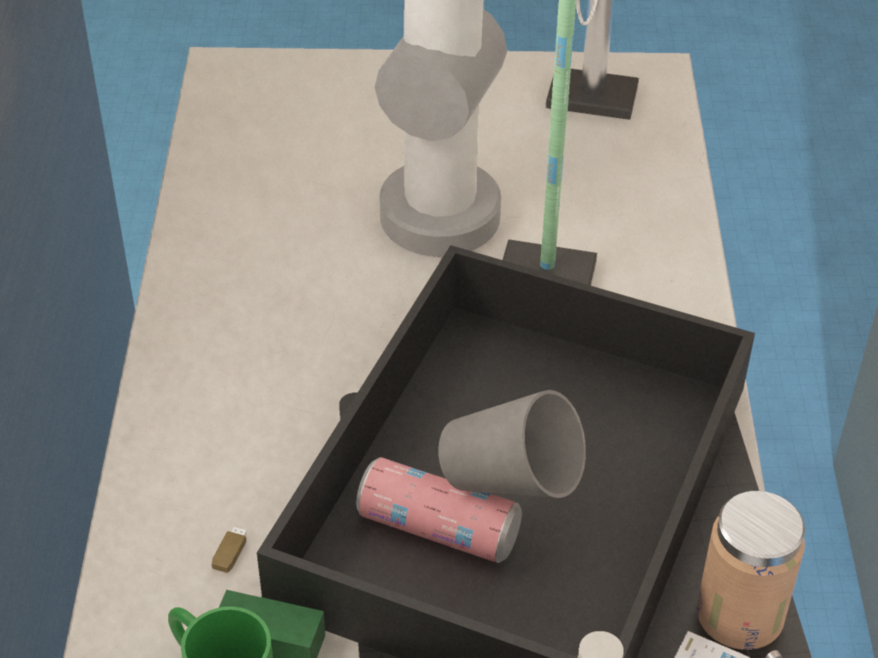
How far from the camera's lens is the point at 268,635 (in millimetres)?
1221

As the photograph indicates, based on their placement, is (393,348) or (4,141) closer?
(393,348)

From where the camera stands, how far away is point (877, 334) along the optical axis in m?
2.199

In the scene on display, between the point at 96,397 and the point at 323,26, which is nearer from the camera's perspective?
the point at 96,397

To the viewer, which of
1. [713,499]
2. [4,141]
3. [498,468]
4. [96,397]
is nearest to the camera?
[498,468]

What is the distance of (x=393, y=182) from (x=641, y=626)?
1.958 ft

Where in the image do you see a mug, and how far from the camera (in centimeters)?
(220, 633), 125.8 centimeters

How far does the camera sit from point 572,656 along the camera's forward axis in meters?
1.213

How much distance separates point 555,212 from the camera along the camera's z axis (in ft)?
5.105

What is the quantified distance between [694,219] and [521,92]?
0.281 metres

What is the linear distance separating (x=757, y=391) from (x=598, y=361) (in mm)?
1074

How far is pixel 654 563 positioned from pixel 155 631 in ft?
1.344

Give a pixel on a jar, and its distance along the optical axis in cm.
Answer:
(751, 570), 123.1 cm

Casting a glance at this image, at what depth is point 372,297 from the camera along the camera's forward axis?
1599 mm

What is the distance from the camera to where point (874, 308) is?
8.803 feet

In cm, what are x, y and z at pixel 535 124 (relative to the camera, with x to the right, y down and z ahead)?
(10.8, -22.9, 179.9)

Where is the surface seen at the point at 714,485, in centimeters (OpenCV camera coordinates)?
(24.5, 13.9, 143.0)

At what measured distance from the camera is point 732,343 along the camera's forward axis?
57.78 inches

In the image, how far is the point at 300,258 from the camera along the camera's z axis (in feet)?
5.377
